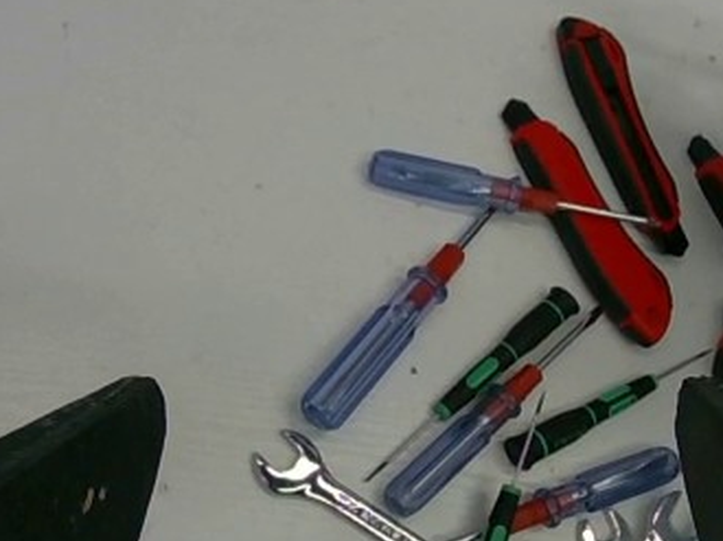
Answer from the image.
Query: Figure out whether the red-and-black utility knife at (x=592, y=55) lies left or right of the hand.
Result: right
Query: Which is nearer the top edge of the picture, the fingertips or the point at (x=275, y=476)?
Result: the fingertips
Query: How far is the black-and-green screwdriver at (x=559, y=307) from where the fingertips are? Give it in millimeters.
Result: 309
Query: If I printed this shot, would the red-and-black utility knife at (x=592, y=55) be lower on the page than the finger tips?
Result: no
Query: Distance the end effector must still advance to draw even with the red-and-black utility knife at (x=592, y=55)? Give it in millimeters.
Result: 353
